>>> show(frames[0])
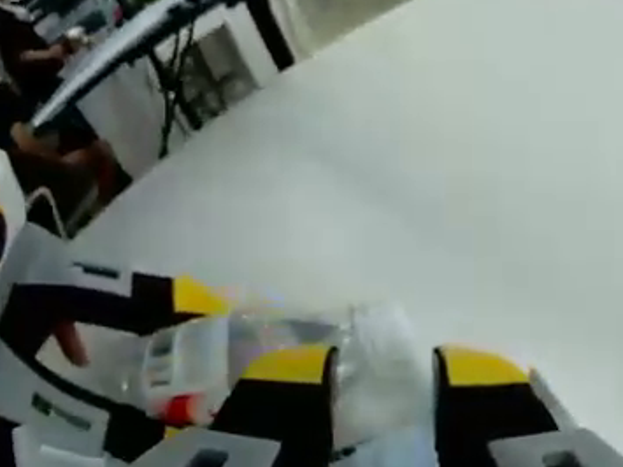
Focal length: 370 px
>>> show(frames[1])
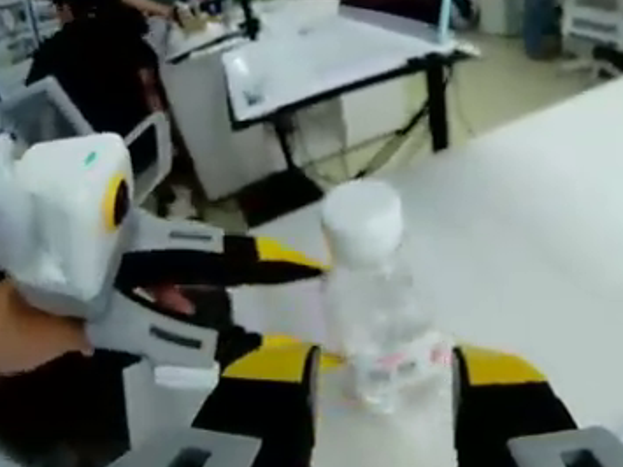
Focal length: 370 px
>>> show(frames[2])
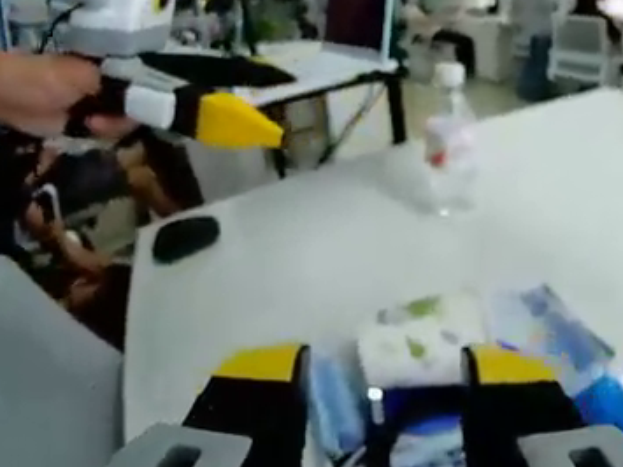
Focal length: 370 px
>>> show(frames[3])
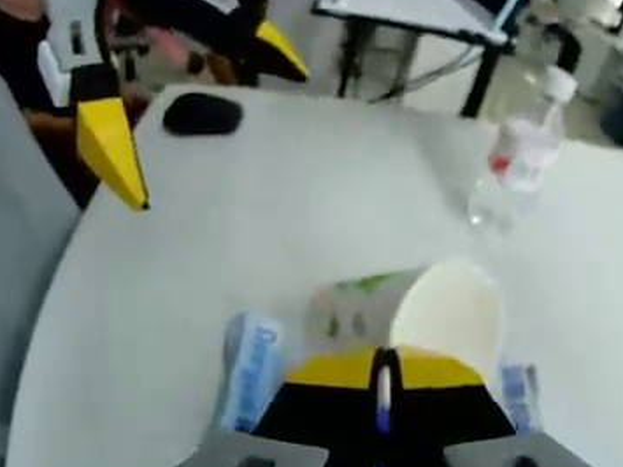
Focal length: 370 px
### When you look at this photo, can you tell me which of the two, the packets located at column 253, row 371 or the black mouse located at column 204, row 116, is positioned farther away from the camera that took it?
The black mouse

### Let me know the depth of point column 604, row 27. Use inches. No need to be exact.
~123 inches

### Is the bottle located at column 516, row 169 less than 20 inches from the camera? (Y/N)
Y

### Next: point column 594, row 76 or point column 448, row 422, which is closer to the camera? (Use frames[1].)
Point column 448, row 422

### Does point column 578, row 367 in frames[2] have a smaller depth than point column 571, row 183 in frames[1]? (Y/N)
Y

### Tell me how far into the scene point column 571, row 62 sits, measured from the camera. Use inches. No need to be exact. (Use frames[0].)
~9 inches

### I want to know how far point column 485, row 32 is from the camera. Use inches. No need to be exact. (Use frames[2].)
~131 inches

